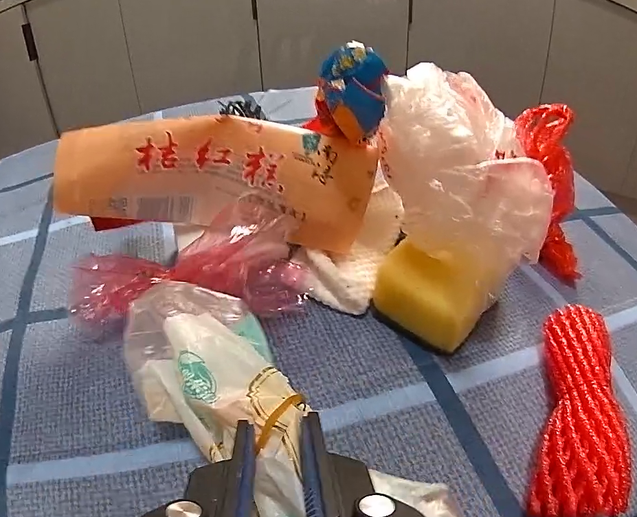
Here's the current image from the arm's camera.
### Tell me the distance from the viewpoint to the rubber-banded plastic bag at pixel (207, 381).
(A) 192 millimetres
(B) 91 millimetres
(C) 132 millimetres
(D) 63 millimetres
C

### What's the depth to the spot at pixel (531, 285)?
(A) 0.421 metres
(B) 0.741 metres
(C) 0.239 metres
C

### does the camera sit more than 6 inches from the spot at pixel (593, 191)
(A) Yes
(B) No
A

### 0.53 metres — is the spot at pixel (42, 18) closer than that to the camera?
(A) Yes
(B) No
B

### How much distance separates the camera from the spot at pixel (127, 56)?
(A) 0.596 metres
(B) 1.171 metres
B

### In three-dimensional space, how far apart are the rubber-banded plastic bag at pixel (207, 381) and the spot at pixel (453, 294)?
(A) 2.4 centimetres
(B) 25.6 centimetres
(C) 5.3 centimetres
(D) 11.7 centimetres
D

